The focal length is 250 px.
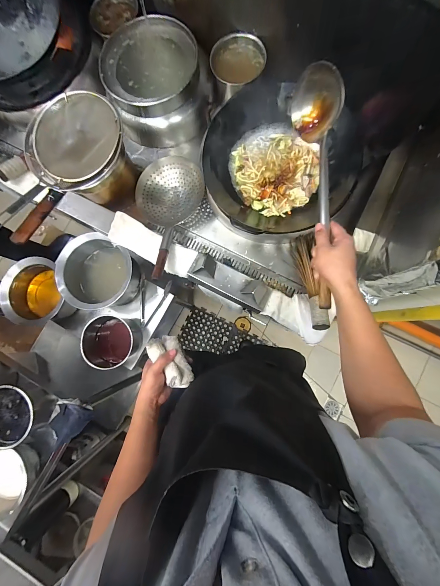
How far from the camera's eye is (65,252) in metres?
0.889

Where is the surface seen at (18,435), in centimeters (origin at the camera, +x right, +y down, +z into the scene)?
(-51.7, 36.5, 63.0)

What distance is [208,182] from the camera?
2.343ft

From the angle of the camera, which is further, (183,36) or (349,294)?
(183,36)

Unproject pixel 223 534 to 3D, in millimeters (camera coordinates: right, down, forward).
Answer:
(2, 181, 185)

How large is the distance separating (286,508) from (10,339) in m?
1.918

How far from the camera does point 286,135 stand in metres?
0.746

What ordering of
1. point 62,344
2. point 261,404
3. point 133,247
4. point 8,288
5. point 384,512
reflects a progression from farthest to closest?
point 62,344
point 8,288
point 133,247
point 261,404
point 384,512

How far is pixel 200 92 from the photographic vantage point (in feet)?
2.561

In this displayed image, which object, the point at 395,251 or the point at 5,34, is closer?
the point at 395,251

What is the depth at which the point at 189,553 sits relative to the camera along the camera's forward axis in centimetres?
19.0

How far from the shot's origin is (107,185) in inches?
27.99

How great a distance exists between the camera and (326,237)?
46.7cm

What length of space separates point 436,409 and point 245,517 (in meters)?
1.817

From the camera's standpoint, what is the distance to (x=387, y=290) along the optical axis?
576 mm

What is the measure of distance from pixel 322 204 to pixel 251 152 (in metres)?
0.371

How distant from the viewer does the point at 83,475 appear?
105.4 centimetres

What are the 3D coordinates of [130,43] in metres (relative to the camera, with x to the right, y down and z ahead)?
(-0.265, -0.738, 0.726)

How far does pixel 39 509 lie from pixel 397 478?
1069mm

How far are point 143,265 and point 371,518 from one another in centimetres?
98.7

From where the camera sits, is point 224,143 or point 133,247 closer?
point 224,143

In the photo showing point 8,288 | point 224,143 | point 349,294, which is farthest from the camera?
point 8,288

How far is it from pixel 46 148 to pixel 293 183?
68.3 cm
